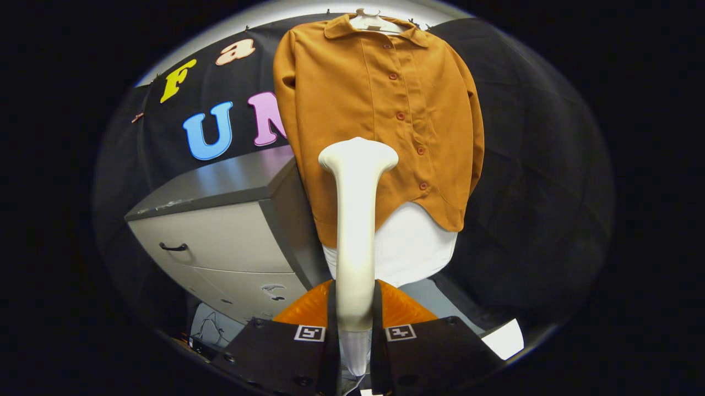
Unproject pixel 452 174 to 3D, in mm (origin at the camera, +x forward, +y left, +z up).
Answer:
(346, -209, 78)

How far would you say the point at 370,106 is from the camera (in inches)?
11.12

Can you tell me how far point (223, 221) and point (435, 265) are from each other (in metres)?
0.516

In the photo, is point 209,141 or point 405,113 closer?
point 405,113

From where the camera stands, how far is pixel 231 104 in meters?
0.580

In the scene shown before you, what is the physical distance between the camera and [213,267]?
277mm

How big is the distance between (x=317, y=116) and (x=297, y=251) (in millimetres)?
261

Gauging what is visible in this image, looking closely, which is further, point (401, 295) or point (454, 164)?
point (454, 164)

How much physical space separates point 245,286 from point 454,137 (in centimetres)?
61.5

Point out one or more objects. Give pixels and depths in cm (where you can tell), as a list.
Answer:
- orange-brown shirt [385, 110]: 28.9 cm
- grey cabinet [220, 242]: 23.0 cm
- white hanger [374, 21]
- garment steamer [357, 220]: 14.5 cm
- dark drawer handle [173, 247]
- white sheet [506, 338]

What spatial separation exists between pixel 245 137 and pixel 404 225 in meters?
0.835

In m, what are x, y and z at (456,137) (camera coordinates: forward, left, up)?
(0.327, -0.224, 0.173)

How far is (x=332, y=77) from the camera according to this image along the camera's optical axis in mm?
249

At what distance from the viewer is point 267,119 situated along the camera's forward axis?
0.691m

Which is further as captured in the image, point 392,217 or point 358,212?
point 392,217

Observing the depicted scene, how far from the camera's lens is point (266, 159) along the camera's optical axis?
31.2cm

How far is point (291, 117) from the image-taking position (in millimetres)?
273

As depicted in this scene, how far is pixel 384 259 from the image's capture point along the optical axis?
40.9 cm
